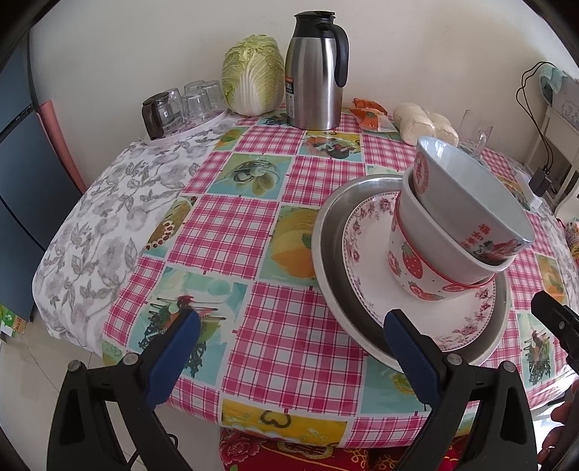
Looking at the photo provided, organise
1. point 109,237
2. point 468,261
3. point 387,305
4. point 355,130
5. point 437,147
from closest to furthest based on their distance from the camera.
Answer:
1. point 468,261
2. point 437,147
3. point 387,305
4. point 109,237
5. point 355,130

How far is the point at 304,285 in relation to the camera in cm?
24.0

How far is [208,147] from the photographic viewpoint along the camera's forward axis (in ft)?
1.42

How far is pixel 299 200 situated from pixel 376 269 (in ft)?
0.52

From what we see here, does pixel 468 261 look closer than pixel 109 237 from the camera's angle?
Yes

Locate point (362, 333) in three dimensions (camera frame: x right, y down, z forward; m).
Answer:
(0.052, 0.069, 0.146)

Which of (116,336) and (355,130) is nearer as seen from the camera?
(116,336)

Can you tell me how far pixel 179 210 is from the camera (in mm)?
319

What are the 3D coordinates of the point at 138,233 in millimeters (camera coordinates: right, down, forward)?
(-233, -6, 296)

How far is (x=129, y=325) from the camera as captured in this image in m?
0.20

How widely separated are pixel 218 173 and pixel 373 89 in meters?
0.51

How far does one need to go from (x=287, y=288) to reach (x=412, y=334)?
0.17m

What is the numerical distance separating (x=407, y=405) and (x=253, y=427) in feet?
0.48

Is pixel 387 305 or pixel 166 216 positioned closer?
pixel 387 305

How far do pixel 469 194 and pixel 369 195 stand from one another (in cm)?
15.5

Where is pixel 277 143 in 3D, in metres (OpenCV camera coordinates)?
(-0.024, -0.181, 0.422)

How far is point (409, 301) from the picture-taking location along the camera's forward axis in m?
0.19

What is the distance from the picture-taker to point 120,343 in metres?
0.19

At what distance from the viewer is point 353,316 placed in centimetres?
15.5

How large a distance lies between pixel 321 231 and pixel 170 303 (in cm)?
18.4

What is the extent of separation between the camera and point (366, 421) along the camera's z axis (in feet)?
0.47

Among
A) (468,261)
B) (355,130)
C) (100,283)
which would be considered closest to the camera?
(468,261)

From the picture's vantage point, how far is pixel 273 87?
1.491ft
